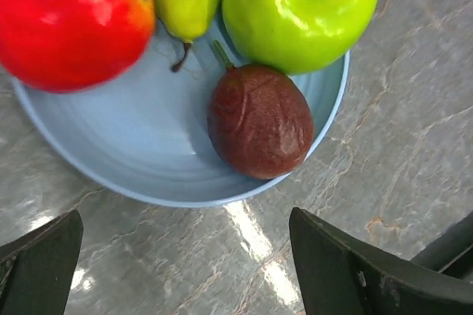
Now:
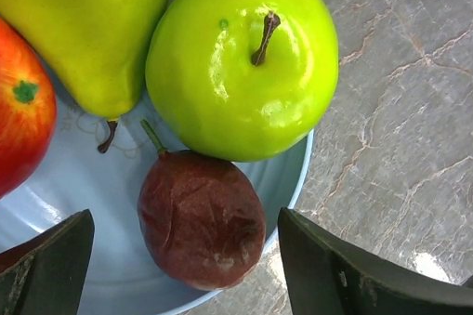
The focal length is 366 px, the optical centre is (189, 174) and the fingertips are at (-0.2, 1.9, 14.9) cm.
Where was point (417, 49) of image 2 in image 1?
[429, 14]
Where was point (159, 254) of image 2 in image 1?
[229, 138]
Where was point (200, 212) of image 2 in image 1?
[269, 98]
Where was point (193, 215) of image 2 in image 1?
[264, 100]
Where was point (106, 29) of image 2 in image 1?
out of view
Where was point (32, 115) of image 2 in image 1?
[146, 9]
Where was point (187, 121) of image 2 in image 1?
[261, 27]
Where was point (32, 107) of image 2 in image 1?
[146, 4]
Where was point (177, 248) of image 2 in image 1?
[247, 130]
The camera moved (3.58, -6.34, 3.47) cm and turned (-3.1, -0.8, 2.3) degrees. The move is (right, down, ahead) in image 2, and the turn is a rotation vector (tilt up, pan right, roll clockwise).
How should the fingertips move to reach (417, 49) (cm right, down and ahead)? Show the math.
Match in image 1: (429, 14)
Lens distortion: small
With the camera's turn undone = (429, 14) rotated by (3.1, 0.8, -2.3) degrees = (436, -22)
Parallax in y = -22 - 49 = -71 px
Pixels from centre = -22 - 174 = -196 px
Depth = (focal length * move down - pixels from centre * move ahead) / parallax = (366 * (-6.34) - (-196) * 3.47) / (-71) = (-2320.44 - (-680.12)) / (-71) = -1640.32 / (-71) = 23.1 cm
Right of the camera ~ 14.7 cm
Down from the camera ~ -8.0 cm
From the fingertips = (right, down, depth) - fingertips = (14.7, -8.0, 23.1) - (-0.2, 1.9, 14.9) = (14.9, -9.9, 8.2) cm
If I closed now, would that point be between the fingertips? no
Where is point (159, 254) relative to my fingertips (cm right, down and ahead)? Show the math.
Match in image 1: (229, 138)
Lens distortion: small
With the camera's turn undone = (229, 138) rotated by (3.1, 0.8, -2.3) degrees = (233, 116)
Parallax in y = 116 - 254 = -138 px
Pixels from centre = 116 - 174 = -58 px
Depth = (focal length * move down - pixels from centre * move ahead) / parallax = (366 * (-6.34) - (-58) * 3.47) / (-138) = (-2320.44 - (-201.26)) / (-138) = -2119.18 / (-138) = 15.4 cm
Right of the camera = (x - centre x) * depth / focal length = (159 - 189) * 15.4 / 366 = -1.3 cm
Down from the camera = (y - centre y) * depth / focal length = (254 - 174) * 15.4 / 366 = 3.4 cm
From the fingertips = (right, down, depth) - fingertips = (-1.3, 3.4, 15.4) - (-0.2, 1.9, 14.9) = (-1.1, 1.5, 0.5) cm
If I closed now, would that point be between the fingertips? maybe
